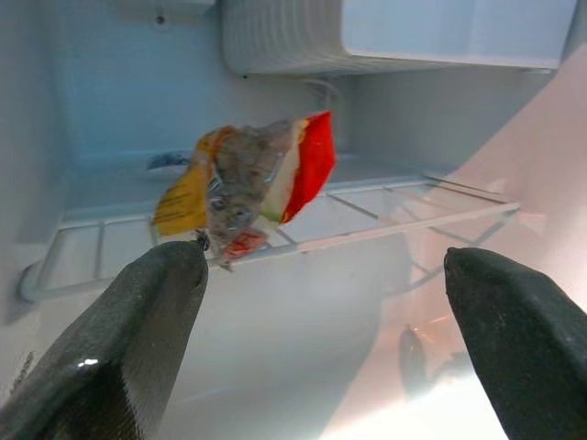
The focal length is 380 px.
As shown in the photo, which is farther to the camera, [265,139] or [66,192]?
[66,192]

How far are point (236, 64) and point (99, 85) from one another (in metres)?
0.132

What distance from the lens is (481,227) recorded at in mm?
332

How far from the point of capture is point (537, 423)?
6.5cm

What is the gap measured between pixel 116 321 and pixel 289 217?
5.15 inches

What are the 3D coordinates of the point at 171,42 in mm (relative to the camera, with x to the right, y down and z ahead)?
(-125, -176, 367)

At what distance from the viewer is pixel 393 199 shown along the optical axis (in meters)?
0.334

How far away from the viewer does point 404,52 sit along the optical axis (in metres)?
0.199

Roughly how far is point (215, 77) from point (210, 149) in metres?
0.221

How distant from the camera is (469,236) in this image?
34.6 cm

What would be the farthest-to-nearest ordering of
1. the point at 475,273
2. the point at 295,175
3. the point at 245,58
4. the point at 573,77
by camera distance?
the point at 245,58
the point at 573,77
the point at 295,175
the point at 475,273

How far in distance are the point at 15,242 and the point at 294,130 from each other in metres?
0.135

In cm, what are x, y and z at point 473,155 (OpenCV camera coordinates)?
(15.6, -5.7, 32.5)

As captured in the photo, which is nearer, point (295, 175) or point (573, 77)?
point (295, 175)

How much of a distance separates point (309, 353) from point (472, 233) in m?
0.189

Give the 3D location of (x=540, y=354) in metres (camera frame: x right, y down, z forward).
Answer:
(0.042, 0.023, 0.063)

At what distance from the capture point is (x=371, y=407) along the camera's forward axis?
31.5 centimetres

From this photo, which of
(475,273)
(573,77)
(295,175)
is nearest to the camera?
(475,273)

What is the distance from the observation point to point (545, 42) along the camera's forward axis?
24.3 cm

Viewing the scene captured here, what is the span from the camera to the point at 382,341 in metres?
0.386

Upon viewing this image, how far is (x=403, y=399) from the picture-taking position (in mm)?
325

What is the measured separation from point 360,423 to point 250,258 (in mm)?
203

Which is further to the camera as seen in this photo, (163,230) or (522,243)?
(522,243)
